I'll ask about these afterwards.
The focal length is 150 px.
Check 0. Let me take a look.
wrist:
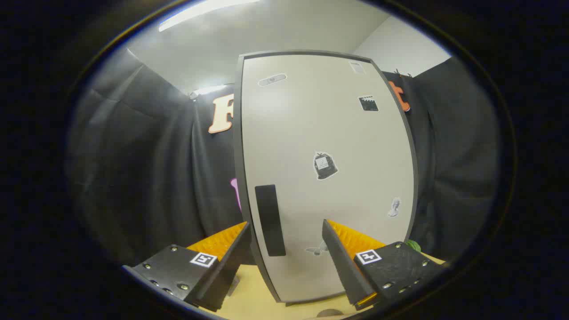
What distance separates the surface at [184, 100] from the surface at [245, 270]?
50.6 inches.
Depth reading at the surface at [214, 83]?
41.4 inches.
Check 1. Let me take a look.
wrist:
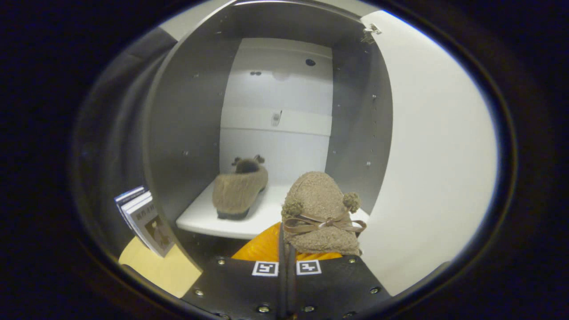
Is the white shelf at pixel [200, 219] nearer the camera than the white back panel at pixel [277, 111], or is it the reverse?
The white shelf.
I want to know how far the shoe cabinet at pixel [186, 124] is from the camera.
7.3 inches.
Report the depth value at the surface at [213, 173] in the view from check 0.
32.1 inches.
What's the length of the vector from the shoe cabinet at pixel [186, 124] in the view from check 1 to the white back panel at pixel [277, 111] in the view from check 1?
10.7 inches.
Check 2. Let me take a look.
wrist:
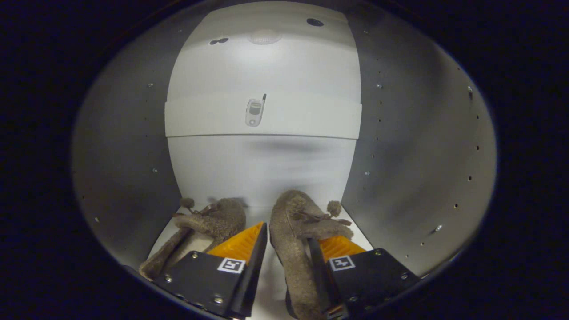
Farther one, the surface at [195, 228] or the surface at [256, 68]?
The surface at [256, 68].
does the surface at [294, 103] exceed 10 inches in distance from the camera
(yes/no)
No.
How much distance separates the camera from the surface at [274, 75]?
6.8 inches.
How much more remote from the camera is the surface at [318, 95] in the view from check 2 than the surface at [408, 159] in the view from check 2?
2.8 inches.
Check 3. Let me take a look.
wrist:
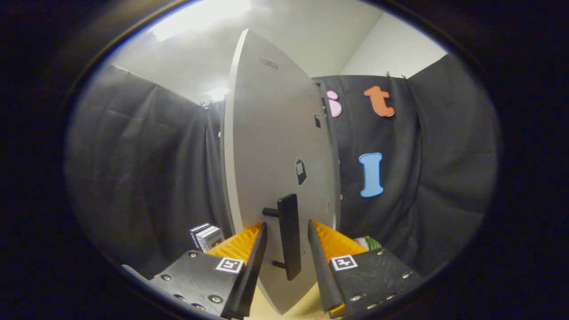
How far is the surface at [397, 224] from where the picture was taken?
29.5 inches.
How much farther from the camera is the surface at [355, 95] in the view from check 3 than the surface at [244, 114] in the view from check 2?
23.8 inches.
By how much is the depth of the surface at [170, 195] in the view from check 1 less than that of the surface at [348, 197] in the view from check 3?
27.8 inches.
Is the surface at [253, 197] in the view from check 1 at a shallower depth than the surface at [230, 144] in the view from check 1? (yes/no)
Yes.
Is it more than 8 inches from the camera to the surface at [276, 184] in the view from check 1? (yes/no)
Yes.
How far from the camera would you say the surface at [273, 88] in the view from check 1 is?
15.0 inches.
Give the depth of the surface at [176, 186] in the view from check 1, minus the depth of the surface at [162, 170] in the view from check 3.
-19.6 inches.
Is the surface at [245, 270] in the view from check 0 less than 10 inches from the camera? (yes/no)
No.
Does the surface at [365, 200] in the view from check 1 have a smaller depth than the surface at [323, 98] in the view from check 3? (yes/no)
Yes.
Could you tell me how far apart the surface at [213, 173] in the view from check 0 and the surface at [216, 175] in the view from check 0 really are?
1.1 inches.
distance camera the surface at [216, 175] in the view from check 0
32.0 inches.
